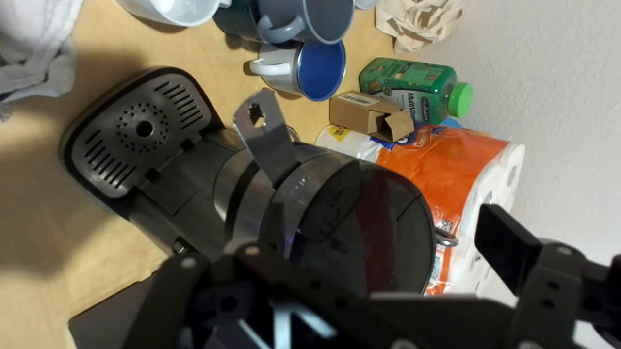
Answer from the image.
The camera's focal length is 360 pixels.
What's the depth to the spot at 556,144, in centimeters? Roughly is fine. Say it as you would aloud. sixty-nine centimetres
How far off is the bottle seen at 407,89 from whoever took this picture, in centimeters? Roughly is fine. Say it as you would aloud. sixty-two centimetres
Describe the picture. A robot gripper is over a dark coffee machine with a metal part, with mugs, a green bottle, a small cardboard box and an orange pack of paper rolls nearby.
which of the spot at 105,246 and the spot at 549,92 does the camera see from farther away the spot at 549,92
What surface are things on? A light wooden surface
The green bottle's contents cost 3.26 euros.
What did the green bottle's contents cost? The green bottle's contents cost 3.26 euros.
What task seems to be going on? Handling a coffee machine
